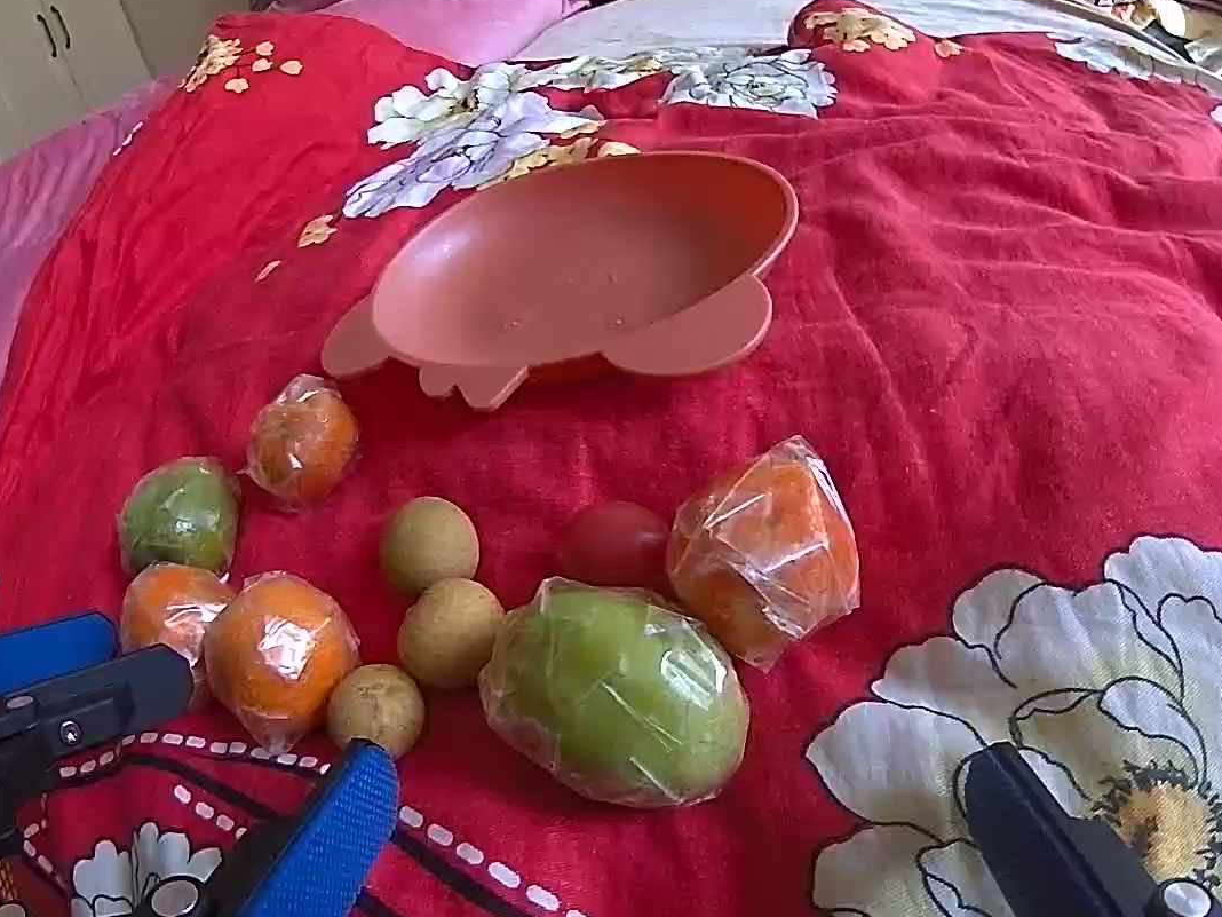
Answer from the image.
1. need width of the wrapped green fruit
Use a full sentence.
The real-world width of the wrapped green fruit is close to 5.3 cm.
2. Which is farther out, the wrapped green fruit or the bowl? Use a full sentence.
Between the bowl and the wrapped green fruit, the one that lies farther from the camera is the bowl.
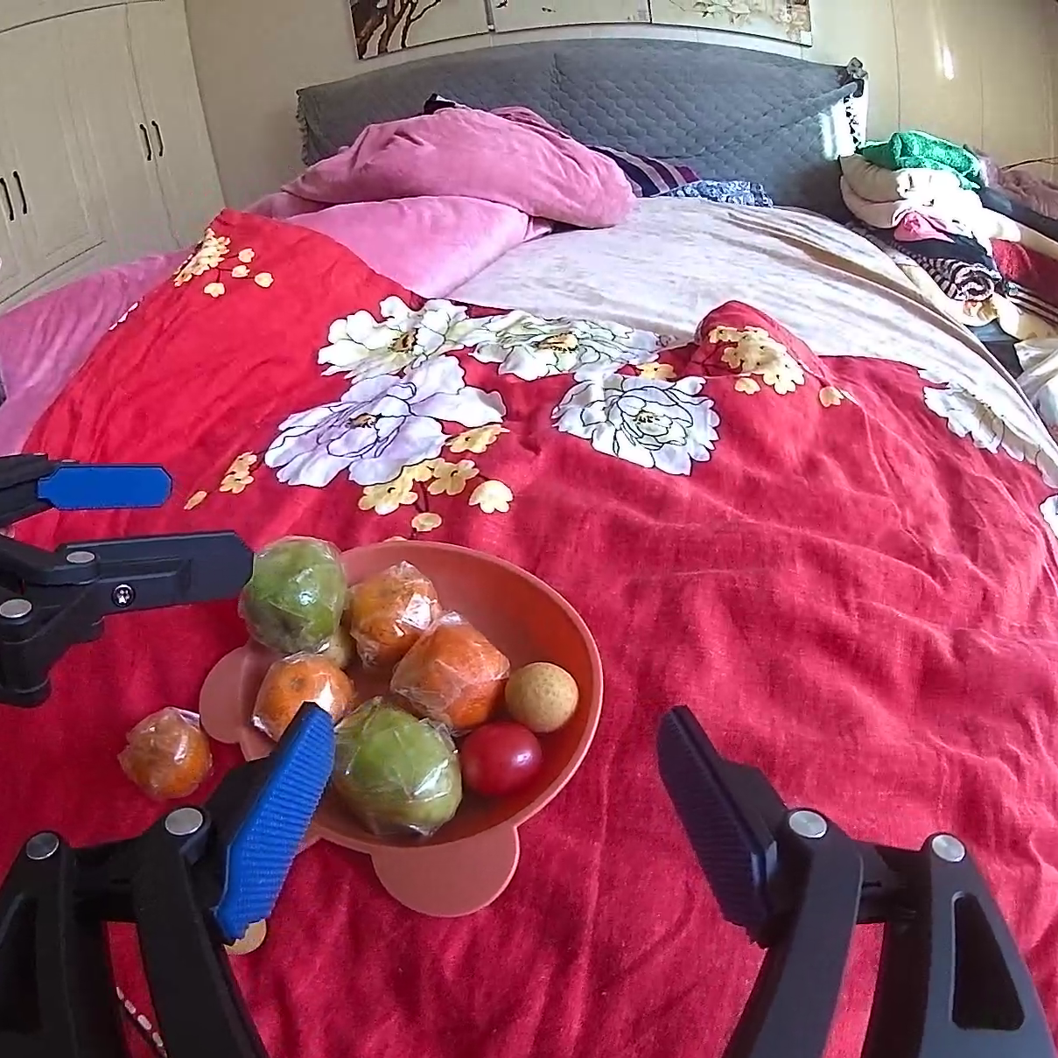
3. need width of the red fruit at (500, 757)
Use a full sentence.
The real-world width of the red fruit at (500, 757) is close to 2.8 cm.
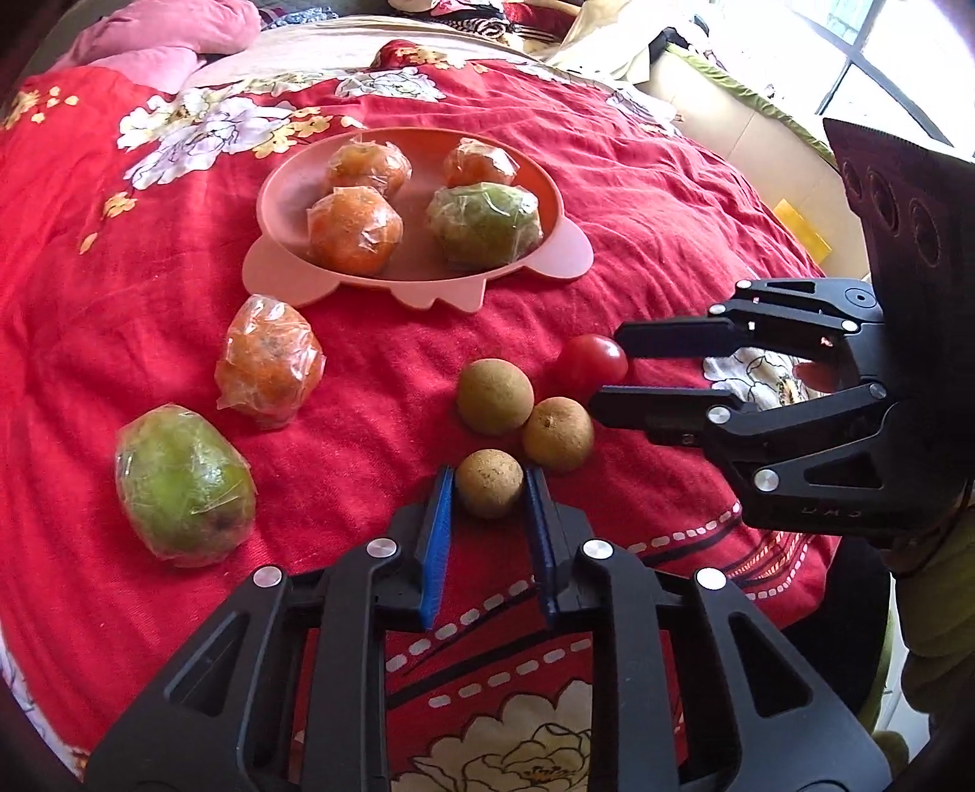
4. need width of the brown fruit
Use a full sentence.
The real-world width of the brown fruit is close to 2.0 cm.
